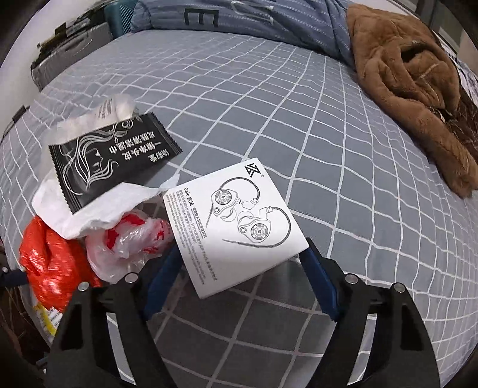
Can you tell whether the white earphone box at (235, 224) is broader than 3.9 centimetres? Yes or no?

yes

Estimate how far from the lens the white earphone box at (235, 224) is.

10.3 centimetres

The black sachet at (110, 167) — depth?

11.5 centimetres

